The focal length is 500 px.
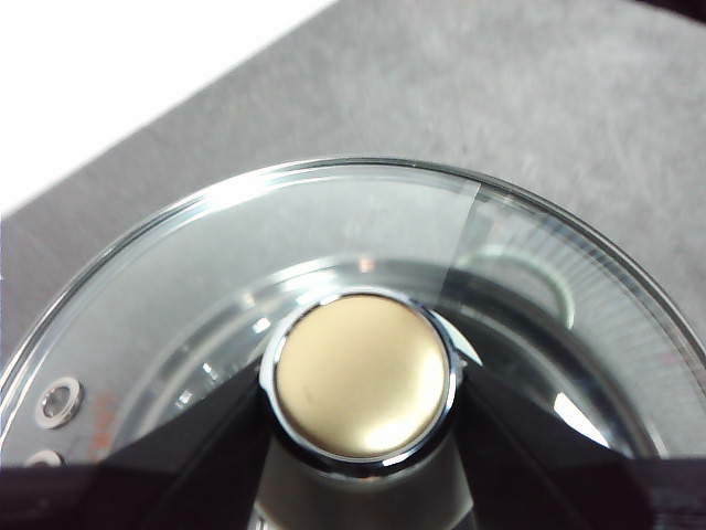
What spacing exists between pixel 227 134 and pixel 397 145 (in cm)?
17.7

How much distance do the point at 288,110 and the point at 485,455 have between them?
50.2 centimetres

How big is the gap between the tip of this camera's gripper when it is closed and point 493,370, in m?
0.061

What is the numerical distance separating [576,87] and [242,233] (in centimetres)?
49.1

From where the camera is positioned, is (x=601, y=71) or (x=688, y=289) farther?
(x=601, y=71)

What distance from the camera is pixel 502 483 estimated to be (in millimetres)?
91

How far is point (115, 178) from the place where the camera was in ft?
1.601

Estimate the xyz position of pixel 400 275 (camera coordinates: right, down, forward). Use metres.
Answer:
(0.016, 0.004, 0.202)

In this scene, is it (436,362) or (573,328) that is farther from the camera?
(573,328)

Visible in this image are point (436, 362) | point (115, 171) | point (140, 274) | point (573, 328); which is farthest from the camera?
point (115, 171)

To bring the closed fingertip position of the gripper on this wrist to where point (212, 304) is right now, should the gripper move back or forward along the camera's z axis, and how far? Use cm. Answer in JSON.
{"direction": "forward", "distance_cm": 6.5}

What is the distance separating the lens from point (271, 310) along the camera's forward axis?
0.647 ft

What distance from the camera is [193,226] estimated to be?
8.06 inches

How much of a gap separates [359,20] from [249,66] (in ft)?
0.526

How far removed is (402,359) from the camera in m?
0.105

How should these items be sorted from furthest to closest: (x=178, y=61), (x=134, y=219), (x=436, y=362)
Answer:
(x=178, y=61), (x=134, y=219), (x=436, y=362)

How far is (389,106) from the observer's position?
0.548m

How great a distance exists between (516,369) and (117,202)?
1.384 ft

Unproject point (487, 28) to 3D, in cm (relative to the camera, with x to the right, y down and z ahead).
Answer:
(15.7, -29.8, 63.0)

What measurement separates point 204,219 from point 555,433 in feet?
0.530

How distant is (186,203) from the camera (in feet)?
0.677

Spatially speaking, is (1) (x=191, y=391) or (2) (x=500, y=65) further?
(2) (x=500, y=65)

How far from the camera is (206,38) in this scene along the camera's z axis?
0.546 m

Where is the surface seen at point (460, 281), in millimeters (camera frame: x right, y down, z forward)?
(39, 6, 194)

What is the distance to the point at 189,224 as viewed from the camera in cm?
20.5

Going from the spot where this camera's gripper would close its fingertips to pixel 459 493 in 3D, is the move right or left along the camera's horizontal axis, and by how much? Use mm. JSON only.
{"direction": "right", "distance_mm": 22}

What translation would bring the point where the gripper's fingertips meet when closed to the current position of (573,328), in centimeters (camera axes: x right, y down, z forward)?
(7.3, -0.5, 4.0)
